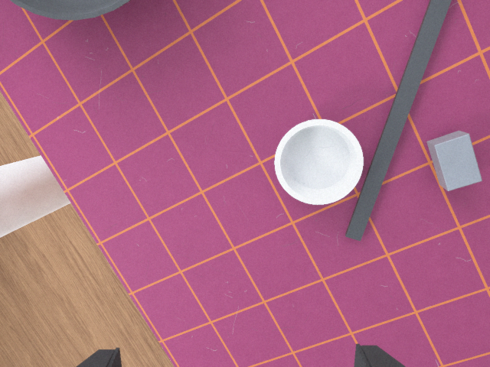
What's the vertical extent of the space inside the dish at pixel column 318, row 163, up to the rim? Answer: 16 millimeters.
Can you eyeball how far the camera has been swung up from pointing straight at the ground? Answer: 18°.
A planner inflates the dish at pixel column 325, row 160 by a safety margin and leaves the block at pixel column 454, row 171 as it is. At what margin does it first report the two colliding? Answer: 45 millimeters.
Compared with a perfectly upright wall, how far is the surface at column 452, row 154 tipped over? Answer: 90°.
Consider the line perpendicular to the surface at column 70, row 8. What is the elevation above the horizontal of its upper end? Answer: 31°.
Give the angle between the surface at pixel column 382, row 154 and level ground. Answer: 0°.
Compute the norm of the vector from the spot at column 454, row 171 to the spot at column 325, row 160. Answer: 83 millimeters.
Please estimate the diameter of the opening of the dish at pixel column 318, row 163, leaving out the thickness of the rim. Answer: 52 millimeters.
